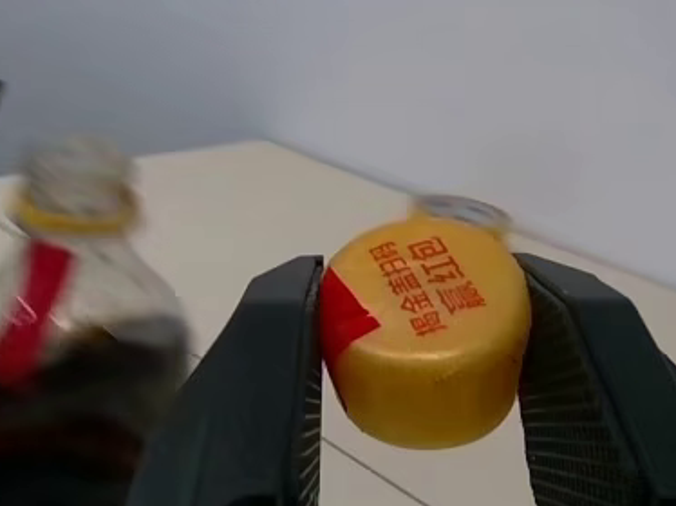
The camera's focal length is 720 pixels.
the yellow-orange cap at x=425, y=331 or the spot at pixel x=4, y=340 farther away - the spot at pixel x=4, y=340
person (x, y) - no person in this image
